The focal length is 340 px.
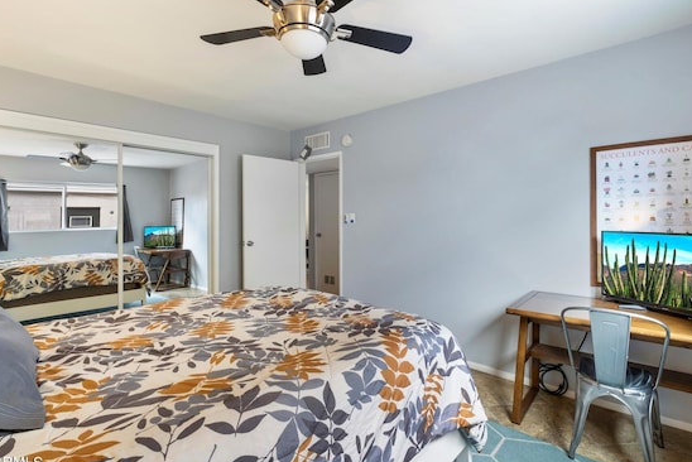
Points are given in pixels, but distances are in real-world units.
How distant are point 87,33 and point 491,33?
248 cm

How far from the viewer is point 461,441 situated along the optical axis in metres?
1.62

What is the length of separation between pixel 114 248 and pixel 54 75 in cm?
148

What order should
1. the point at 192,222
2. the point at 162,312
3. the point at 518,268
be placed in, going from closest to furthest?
the point at 162,312, the point at 518,268, the point at 192,222

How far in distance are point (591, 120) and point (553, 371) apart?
71.4 inches

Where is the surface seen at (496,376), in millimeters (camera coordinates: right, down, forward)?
(1219, 1168, 2741)

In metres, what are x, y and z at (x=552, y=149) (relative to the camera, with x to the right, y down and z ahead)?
(1.51, -0.60, 2.40)

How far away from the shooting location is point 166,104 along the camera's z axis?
332 cm

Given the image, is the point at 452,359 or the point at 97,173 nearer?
the point at 452,359

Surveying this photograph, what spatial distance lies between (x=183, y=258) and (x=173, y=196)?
68 centimetres

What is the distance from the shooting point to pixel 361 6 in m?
1.78

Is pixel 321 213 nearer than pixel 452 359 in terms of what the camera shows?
No

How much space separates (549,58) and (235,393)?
2.79 metres

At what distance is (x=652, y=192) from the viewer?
2.04 meters

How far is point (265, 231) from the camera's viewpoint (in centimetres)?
399

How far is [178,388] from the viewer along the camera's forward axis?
1097mm

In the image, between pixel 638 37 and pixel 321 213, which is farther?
pixel 321 213

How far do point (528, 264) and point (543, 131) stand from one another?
1.00 meters

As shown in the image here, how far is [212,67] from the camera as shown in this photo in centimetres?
252

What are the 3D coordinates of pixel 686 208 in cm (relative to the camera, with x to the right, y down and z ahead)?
(200, -13, 193)

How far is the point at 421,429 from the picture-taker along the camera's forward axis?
133 centimetres

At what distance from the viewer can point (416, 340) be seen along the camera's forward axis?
1466 mm

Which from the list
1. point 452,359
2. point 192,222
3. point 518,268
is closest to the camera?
point 452,359
